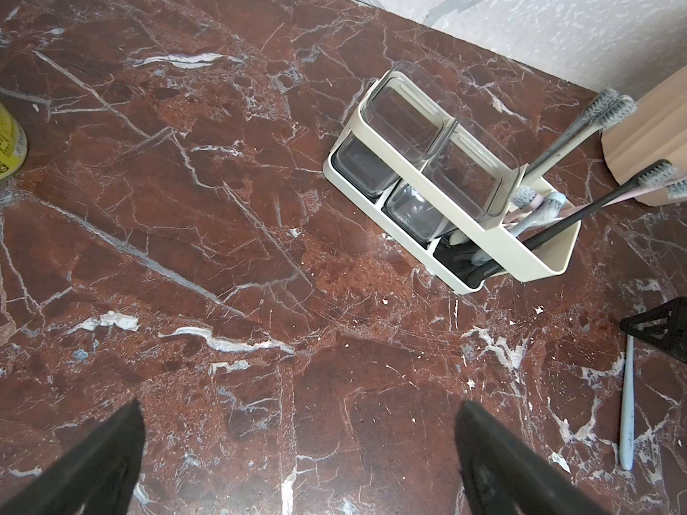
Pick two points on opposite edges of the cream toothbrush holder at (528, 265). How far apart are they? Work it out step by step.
True size ≈ 21.9 cm
Edges: (350, 118), (551, 276)
Size in pixels = sqrt((551 - 350)^2 + (276 - 118)^2) = 256 px
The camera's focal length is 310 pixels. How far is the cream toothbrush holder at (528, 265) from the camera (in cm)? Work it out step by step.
Depth = focal length * true size / size in pixels = 310 * 21.9 / 256 = 26.5 cm
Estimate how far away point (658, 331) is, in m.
0.409
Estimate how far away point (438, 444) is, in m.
0.320
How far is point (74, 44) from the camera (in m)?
0.331
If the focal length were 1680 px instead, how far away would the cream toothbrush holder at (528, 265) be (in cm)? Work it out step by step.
Depth = focal length * true size / size in pixels = 1680 * 21.9 / 256 = 143.7 cm
